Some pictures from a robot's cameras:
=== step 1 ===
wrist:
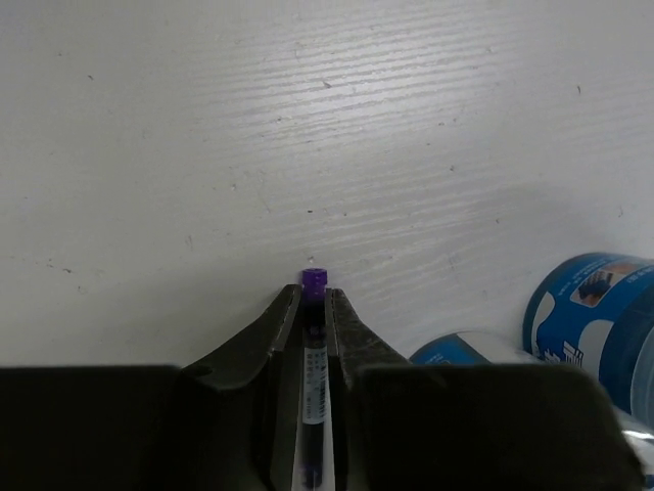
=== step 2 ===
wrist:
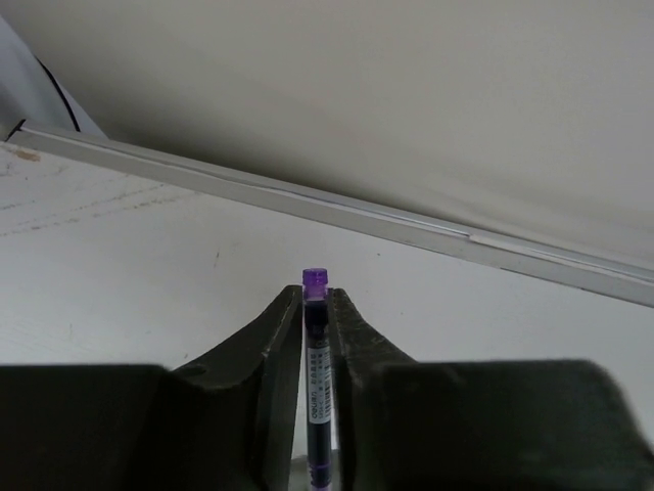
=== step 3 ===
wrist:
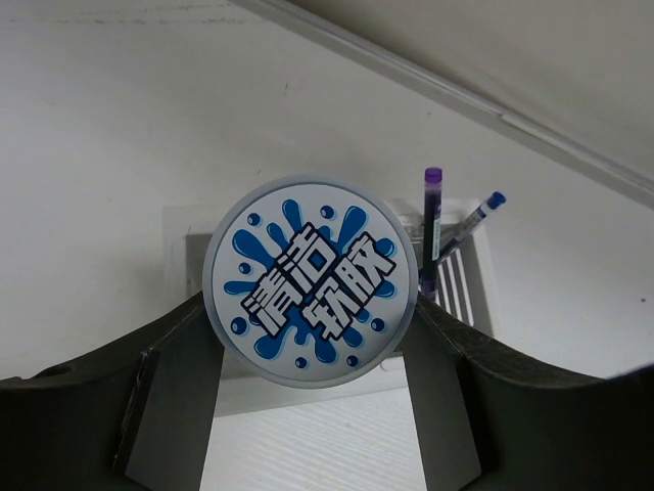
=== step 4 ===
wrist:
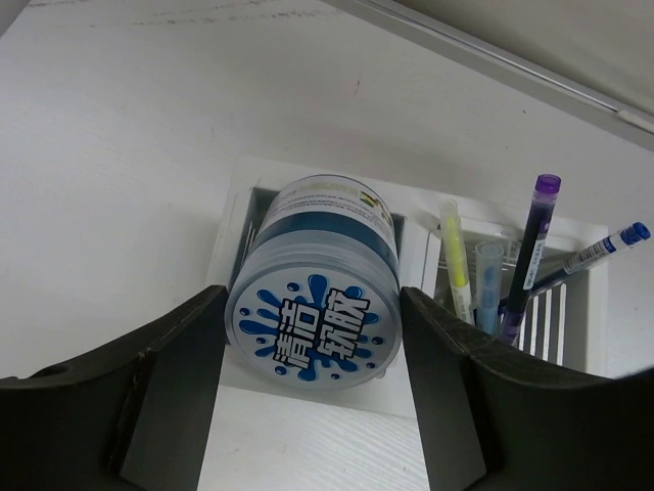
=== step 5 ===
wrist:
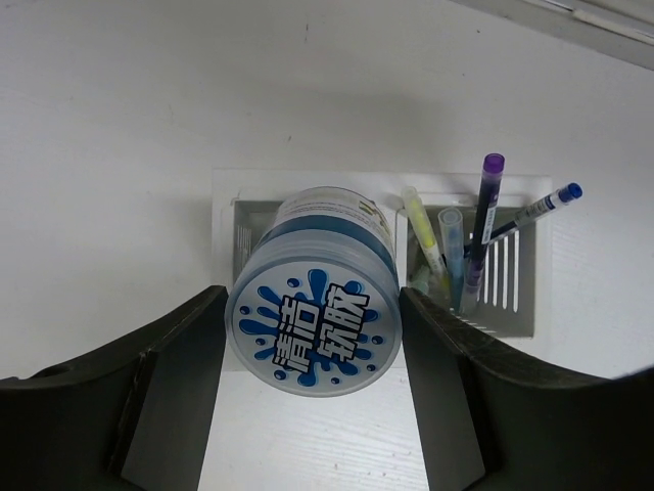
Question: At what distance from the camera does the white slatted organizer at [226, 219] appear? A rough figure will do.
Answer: Estimated at 8 inches.

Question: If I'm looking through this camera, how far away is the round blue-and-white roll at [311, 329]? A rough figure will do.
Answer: Somewhere near 5 inches.

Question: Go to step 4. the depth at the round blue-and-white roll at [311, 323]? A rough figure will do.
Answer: It's 5 inches away.

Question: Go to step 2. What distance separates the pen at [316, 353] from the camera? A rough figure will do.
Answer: 5 inches, roughly.

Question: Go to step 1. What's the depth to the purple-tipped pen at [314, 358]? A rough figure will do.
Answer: About 6 inches from the camera.

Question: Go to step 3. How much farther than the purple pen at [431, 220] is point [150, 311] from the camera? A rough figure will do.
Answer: That's about 3 inches.

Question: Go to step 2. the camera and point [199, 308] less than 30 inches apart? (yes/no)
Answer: Yes.

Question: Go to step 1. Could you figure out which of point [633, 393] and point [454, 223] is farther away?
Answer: Point [454, 223] is further.

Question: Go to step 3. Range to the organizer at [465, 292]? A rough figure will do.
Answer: Roughly 10 inches.

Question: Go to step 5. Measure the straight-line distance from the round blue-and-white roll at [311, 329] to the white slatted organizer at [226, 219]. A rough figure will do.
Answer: I'd say 4 inches.

